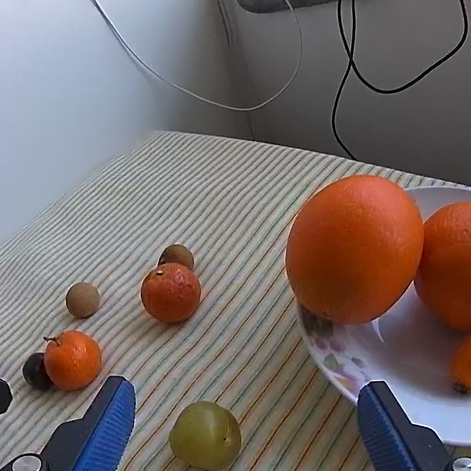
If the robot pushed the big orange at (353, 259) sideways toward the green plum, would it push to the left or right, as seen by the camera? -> Left.
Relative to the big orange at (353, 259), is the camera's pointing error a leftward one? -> Yes.
